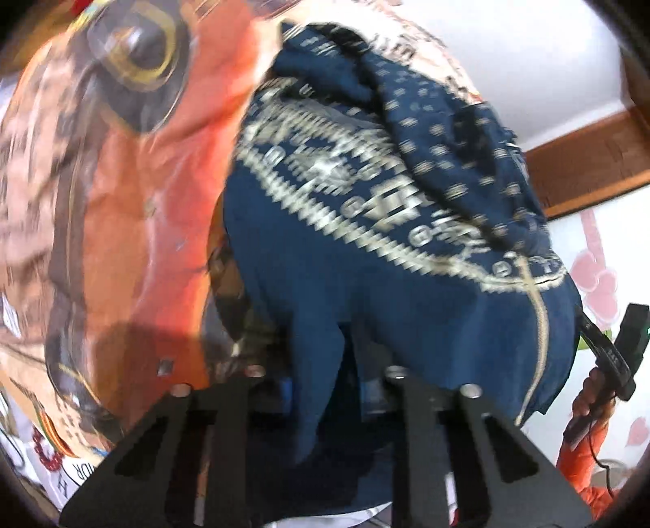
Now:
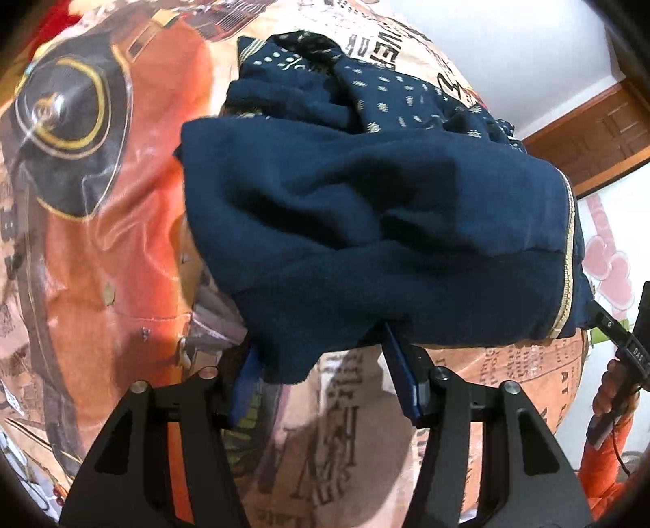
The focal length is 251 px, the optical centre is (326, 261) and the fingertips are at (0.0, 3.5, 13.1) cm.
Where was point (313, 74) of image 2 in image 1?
[343, 60]
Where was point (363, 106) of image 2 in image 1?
[382, 90]
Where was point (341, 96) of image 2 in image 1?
[364, 81]
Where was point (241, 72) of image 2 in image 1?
[283, 49]
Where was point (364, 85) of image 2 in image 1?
[384, 77]
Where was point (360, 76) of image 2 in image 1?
[381, 69]
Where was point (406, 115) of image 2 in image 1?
[417, 103]
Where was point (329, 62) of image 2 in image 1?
[357, 54]
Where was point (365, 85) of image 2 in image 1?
[385, 76]
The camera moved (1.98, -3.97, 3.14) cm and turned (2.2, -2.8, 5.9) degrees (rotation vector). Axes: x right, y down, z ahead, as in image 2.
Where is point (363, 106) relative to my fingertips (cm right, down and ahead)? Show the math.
In image 1: (382, 90)
Lens distortion: too large to triangulate
Estimated depth ≈ 15.6 cm
Right of the camera ≈ 2.7 cm
Down from the camera ≈ -11.3 cm
Offset = (right, down, depth) − fingertips = (2.7, -11.3, 15.6) − (0.0, 3.5, 13.1) = (2.7, -14.8, 2.5) cm
If I closed now, would that point be between the fingertips? no
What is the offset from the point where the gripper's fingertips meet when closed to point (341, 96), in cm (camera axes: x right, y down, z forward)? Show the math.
In image 1: (364, 81)
Lens distortion: too large to triangulate
Estimated depth ≈ 18.3 cm
Right of the camera ≈ 1.3 cm
Down from the camera ≈ -14.3 cm
Offset = (right, down, depth) − fingertips = (1.3, -14.3, 18.3) − (0.0, 3.5, 13.1) = (1.3, -17.8, 5.2) cm
If I closed now, would that point be between the fingertips? no
